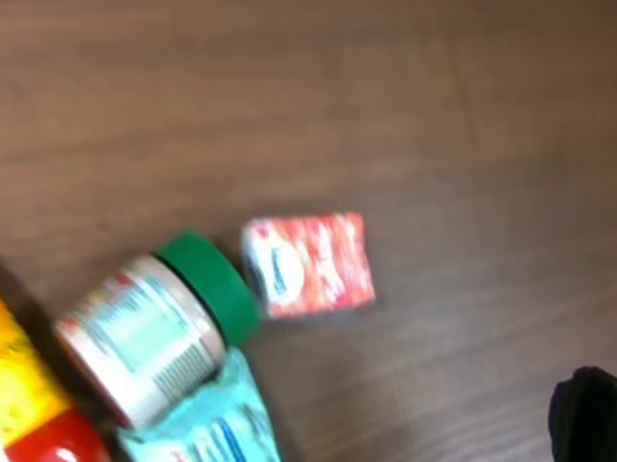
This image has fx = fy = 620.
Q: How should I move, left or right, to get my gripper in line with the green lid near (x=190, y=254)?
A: It's left for the green lid near (x=190, y=254).
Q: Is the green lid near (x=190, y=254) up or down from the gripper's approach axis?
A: The gripper should go down.
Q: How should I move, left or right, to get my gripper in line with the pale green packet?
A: It's left for the pale green packet.
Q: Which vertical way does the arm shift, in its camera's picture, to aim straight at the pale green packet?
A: Go down to aim at the pale green packet.
